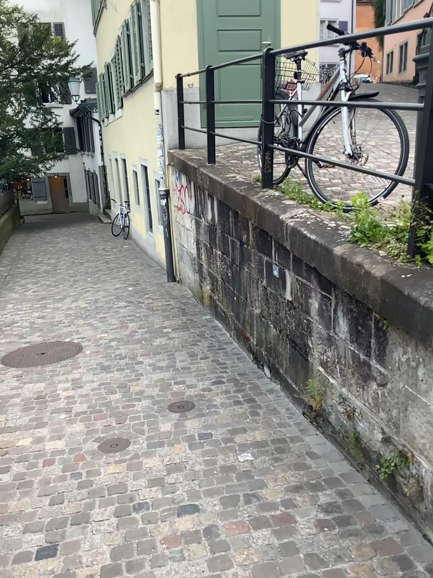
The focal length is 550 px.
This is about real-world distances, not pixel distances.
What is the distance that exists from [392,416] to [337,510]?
1.64 ft

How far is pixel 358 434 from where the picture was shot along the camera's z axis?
9.05 ft

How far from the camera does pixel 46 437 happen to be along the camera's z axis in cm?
346

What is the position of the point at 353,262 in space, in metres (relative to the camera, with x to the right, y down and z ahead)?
(0.62, -0.12, 2.51)

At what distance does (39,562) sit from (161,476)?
0.77 metres

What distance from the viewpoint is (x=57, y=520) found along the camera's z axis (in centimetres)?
261

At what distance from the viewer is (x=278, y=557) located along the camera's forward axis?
2252 mm

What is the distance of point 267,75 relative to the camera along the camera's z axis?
3904 millimetres

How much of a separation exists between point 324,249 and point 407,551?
139 centimetres

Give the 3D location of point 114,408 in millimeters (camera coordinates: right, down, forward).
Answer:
(-705, 824, 3822)

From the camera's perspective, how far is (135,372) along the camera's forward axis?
449cm

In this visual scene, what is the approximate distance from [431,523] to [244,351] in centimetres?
275

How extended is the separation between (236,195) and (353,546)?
106 inches

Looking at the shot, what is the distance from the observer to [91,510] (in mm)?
2667

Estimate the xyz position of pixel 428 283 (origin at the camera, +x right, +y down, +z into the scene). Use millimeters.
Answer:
(806, -20, 2089)

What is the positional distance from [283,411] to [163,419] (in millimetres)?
781

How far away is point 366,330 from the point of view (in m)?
2.62

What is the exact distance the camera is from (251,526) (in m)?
2.47
